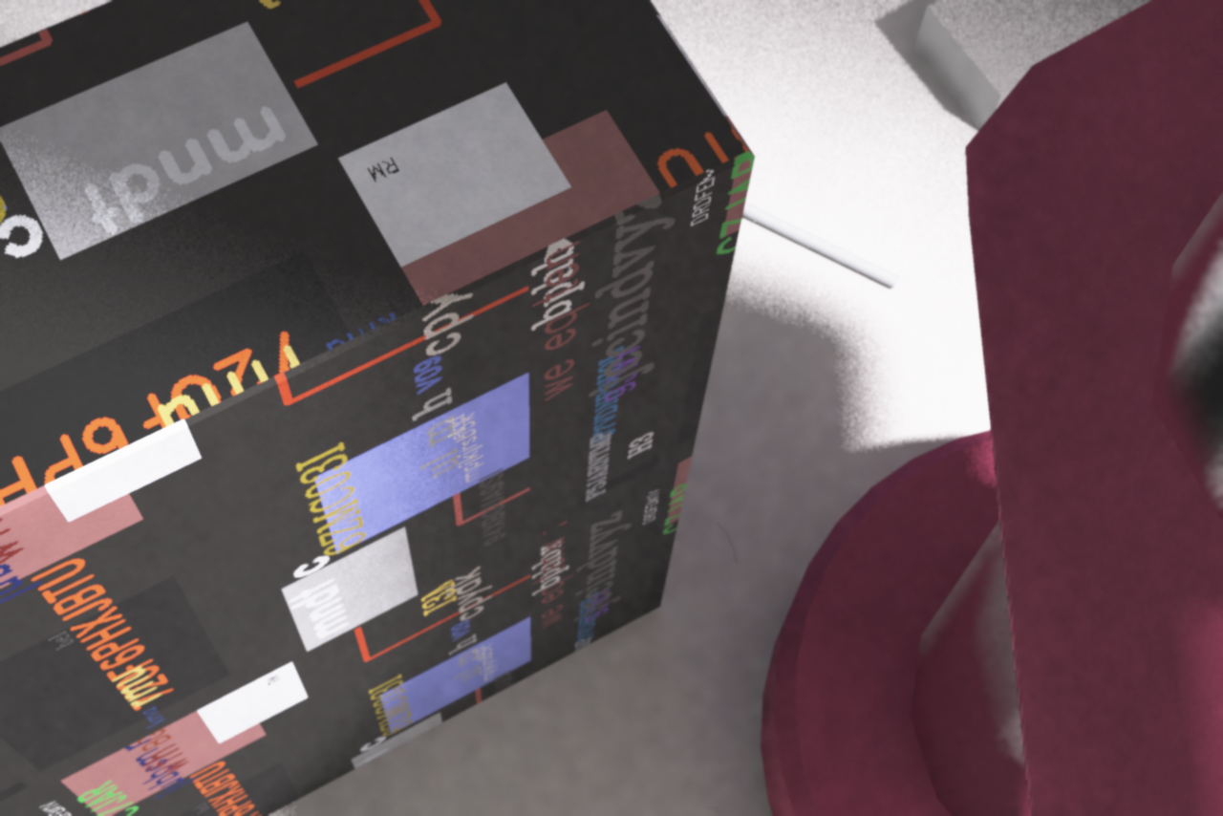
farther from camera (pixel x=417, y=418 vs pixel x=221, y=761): Pixel x=221, y=761
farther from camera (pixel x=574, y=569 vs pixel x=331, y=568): Pixel x=574, y=569
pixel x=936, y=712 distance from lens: 383 mm
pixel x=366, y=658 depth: 361 mm
